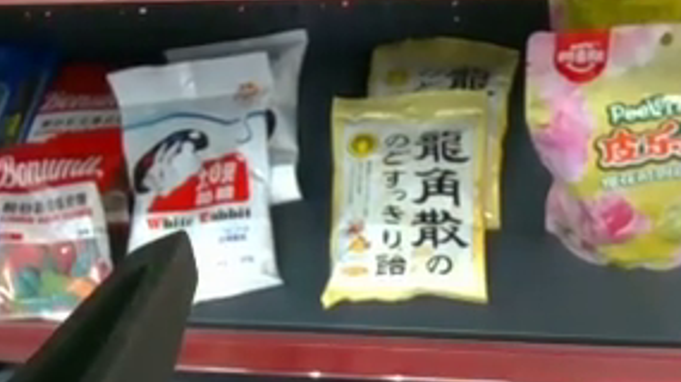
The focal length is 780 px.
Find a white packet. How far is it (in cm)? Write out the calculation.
Pixel: (192, 103)
Opposite edges: (188, 63), (215, 297)
Apparent size = sqrt((215 - 188)^2 + (297 - 63)^2) = 236 px
Actual size: about 20.5 cm
Distance = focal length * actual size / apparent size = 780 * 20.5 / 236 = 67.8 cm
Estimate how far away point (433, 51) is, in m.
0.691
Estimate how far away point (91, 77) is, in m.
0.751
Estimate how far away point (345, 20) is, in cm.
71.1
